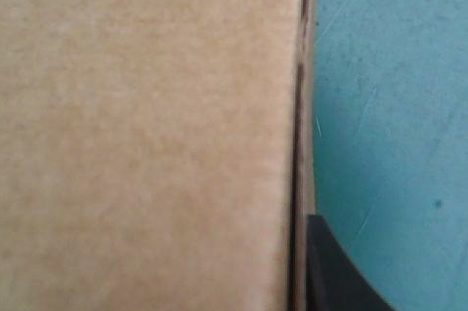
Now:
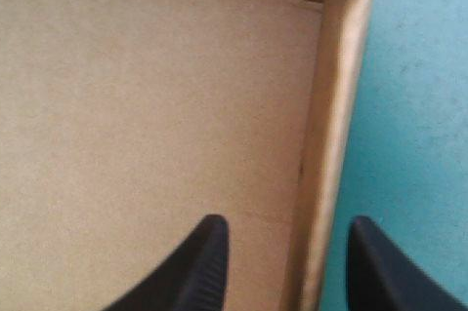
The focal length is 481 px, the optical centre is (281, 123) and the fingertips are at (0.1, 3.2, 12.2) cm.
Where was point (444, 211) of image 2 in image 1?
[420, 82]
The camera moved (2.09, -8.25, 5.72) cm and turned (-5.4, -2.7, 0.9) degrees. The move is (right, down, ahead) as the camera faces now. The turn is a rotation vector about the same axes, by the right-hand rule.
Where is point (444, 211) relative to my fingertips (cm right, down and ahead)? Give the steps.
In image 1: (420, 82)
Lens distortion: small
With the camera's turn undone = (420, 82) rotated by (5.4, 2.7, -0.9) degrees = (446, 32)
Disparity in y = 32 − 211 = -179 px
Pixels from centre = 32 − 123 = -91 px
Depth = (focal length × move down − pixels from centre × move ahead) / disparity = (481 × (-8.25) − (-91) × 5.72) / (-179) = (-3968.25 − (-520.52)) / (-179) = -3447.73 / (-179) = 19.3 cm
Right of the camera = (x − centre x) × depth / focal length = (444 − 281) × 19.3 / 481 = 6.5 cm
Down from the camera = (y − centre y) × depth / focal length = (211 − 123) × 19.3 / 481 = 3.5 cm
Offset = (right, down, depth) − fingertips = (6.5, 3.5, 19.3) − (0.1, 3.2, 12.2) = (6.4, 0.3, 7.1) cm
Between the fingers? no
